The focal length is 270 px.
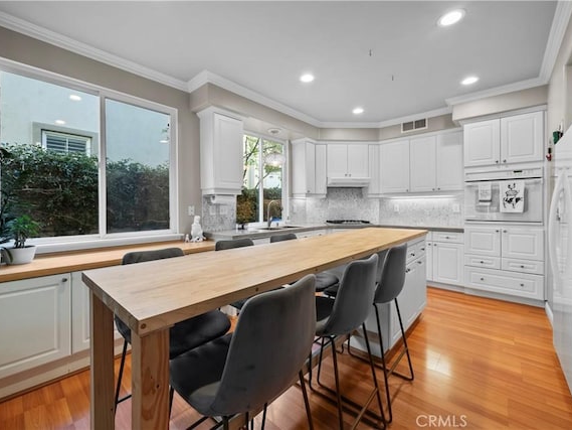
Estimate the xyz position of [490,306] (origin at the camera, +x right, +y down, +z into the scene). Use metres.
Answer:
(2.54, 1.14, 3.48)

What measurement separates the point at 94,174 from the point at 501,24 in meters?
3.90

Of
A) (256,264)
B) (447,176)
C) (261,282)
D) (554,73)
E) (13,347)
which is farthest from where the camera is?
(447,176)

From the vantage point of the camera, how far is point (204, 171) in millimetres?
3374

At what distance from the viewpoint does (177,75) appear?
309cm

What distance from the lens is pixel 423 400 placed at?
1.78m

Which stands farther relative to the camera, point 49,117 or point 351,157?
point 351,157

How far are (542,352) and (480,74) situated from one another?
2.89m

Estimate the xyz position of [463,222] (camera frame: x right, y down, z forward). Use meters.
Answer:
(2.63, 0.10, 4.12)

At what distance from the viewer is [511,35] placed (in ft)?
8.13

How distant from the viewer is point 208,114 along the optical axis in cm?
326

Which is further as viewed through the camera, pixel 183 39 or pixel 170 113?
pixel 170 113

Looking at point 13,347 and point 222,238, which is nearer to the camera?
point 13,347

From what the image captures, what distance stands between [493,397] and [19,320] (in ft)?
10.3

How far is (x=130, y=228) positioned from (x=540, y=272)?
4.82 m

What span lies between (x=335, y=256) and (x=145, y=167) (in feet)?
8.30

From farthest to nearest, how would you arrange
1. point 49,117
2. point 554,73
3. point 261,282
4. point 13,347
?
point 554,73, point 49,117, point 13,347, point 261,282

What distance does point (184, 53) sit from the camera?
8.79ft

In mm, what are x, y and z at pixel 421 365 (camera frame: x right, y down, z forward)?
(1059, 1173, 2172)

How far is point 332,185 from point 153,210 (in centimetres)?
320

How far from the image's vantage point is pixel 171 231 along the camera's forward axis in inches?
128

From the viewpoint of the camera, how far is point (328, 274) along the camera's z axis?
7.90 ft

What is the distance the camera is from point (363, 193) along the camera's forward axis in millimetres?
5411
